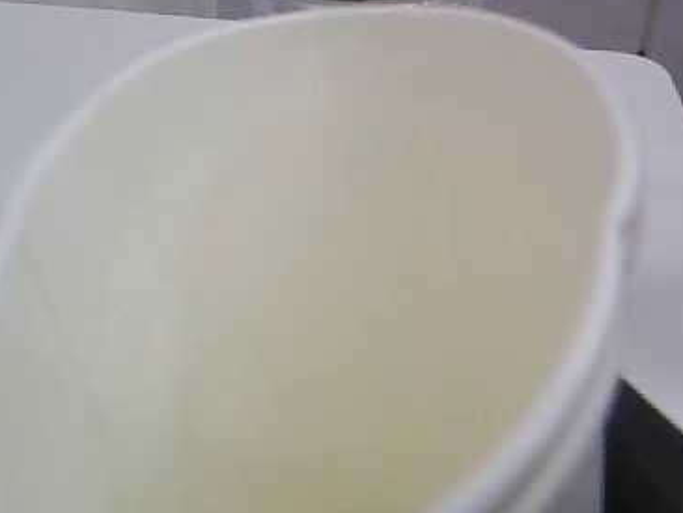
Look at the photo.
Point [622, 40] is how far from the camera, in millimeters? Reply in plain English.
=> It's roughly 1623mm from the lens.
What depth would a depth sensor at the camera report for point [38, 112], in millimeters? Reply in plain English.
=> Looks like 447mm.
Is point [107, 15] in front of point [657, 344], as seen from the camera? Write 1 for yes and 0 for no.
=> 0
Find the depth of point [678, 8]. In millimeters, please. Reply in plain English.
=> I'd estimate 1602mm.
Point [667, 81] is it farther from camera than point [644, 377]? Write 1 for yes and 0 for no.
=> 1
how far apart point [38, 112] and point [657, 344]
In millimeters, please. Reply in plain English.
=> approx 303mm
